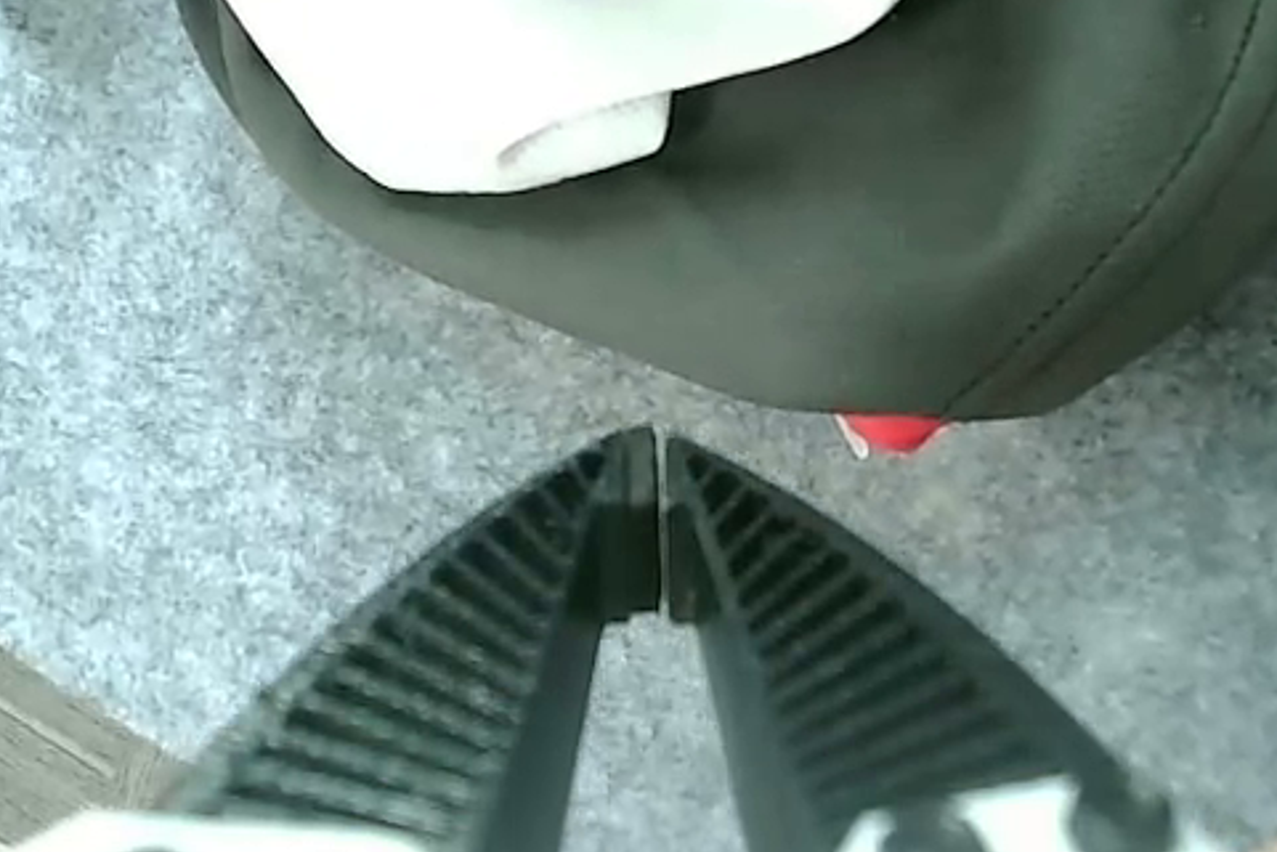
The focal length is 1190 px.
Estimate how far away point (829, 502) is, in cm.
20.1
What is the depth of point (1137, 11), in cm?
14.9
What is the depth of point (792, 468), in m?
0.202
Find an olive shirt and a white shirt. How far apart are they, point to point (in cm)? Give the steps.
Olive shirt: at (1020, 126), depth: about 15.2 cm
White shirt: at (545, 22), depth: about 14.8 cm
Offset in the image plane: about 6.1 cm
Depth offset = 15.2 - 14.8 = 0.4 cm
Straight-line distance = sqrt(offset in the image plane^2 + depth offset^2) = sqrt(6.1^2 + 0.4^2) = 6.1 cm
